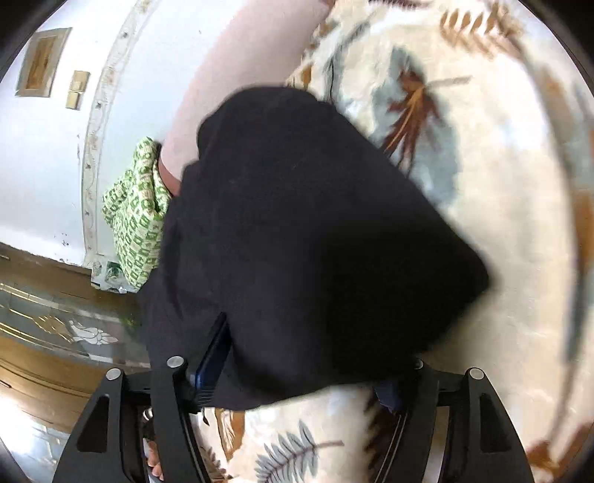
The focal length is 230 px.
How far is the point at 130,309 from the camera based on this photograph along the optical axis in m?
1.043

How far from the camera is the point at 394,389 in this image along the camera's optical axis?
6.9cm

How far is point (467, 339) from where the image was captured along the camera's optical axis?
0.088 m

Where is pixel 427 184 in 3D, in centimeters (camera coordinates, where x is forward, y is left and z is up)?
(12.8, -8.9, 4.8)

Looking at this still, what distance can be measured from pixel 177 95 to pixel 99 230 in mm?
839

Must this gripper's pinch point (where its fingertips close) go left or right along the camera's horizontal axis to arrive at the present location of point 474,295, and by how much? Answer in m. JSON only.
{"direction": "right", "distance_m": 0.090}

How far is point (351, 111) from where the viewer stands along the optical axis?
205 millimetres

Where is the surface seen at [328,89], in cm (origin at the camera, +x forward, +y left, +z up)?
(24.6, -4.7, 22.4)

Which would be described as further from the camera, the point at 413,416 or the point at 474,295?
the point at 474,295

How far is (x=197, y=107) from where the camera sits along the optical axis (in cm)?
45.8

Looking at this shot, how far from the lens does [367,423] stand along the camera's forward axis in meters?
0.119

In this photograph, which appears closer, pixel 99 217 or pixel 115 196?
pixel 115 196

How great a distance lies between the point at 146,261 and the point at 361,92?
2.647ft

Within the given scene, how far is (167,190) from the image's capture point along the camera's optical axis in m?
0.623

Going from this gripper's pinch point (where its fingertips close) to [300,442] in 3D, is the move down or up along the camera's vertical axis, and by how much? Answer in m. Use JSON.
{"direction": "down", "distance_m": 0.129}

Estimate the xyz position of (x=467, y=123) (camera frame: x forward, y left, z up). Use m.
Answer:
(0.097, -0.114, 0.087)

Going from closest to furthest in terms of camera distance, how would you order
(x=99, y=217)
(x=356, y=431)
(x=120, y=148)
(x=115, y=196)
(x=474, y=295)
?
(x=474, y=295)
(x=356, y=431)
(x=120, y=148)
(x=115, y=196)
(x=99, y=217)

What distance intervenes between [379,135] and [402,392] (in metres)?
0.192

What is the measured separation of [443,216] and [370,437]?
0.500 ft

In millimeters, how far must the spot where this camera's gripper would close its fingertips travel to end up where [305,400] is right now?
93

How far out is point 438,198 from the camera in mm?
119

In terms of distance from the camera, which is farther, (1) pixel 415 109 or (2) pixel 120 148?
(2) pixel 120 148

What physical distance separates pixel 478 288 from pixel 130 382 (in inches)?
6.25

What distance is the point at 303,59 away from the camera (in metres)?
0.361

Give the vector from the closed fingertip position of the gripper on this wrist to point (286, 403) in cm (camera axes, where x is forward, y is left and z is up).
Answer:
(5.0, 0.8, -10.0)

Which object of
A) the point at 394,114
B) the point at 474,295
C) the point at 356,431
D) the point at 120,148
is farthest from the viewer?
the point at 120,148

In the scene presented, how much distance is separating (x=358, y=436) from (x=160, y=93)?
97.9 centimetres
